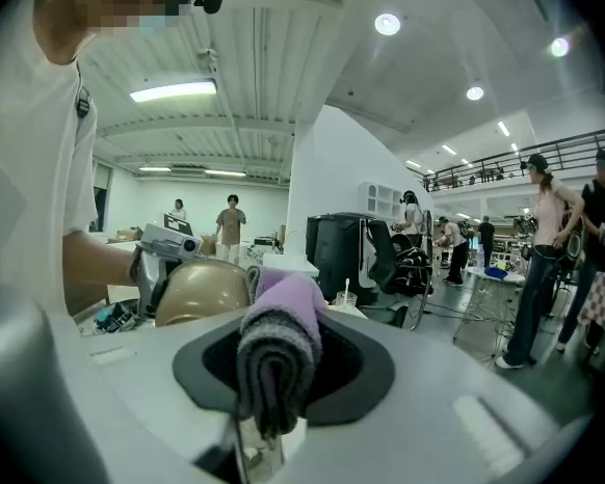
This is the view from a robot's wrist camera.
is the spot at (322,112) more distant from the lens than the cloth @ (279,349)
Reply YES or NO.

YES

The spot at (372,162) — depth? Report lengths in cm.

303.6 cm

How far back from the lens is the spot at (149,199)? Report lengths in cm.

406.2 cm

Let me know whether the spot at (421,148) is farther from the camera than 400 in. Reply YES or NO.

NO

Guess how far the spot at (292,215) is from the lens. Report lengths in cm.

199.5 cm

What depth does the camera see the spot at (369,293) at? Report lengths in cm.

173.0 cm

